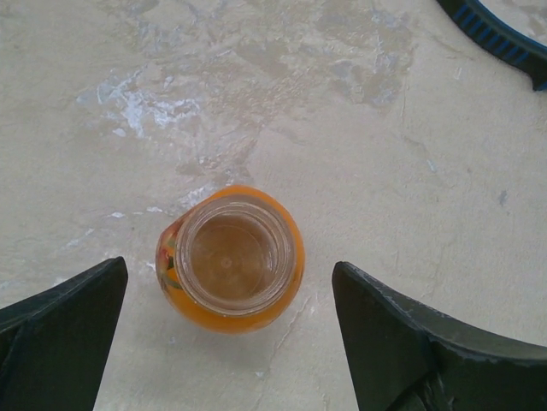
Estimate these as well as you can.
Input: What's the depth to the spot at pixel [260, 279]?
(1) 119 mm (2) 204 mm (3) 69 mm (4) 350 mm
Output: 1
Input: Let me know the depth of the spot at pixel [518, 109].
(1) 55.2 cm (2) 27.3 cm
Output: 2
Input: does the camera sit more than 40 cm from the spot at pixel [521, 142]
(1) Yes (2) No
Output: 2
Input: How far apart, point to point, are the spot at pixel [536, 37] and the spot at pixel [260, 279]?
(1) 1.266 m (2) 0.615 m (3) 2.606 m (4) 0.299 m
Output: 4
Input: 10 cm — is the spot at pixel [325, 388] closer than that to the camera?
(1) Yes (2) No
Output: 2
